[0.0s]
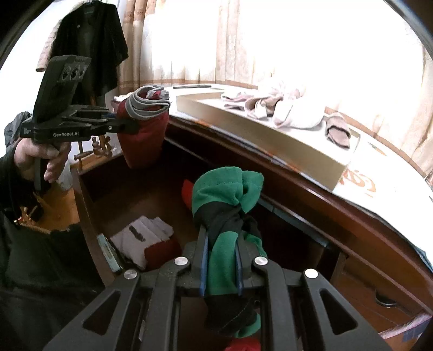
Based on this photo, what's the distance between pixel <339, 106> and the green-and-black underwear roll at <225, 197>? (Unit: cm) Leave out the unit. 57.5
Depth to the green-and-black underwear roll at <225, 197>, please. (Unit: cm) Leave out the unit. 11.8
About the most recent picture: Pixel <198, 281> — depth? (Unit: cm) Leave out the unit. 6.5
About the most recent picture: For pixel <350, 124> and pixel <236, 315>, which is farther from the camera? pixel <350, 124>
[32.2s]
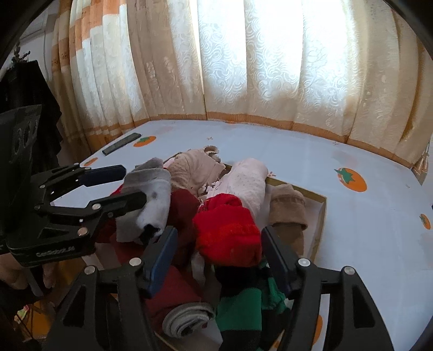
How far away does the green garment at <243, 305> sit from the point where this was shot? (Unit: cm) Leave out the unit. 9.7
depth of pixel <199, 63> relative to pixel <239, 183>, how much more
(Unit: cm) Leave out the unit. 19.8
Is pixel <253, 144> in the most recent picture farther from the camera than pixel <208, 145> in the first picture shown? yes
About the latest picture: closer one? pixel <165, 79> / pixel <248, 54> pixel <248, 54>
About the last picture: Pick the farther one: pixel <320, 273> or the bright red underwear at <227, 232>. bright red underwear at <227, 232>
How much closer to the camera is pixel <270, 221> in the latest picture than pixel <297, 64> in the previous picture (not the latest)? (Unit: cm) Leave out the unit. 23.7
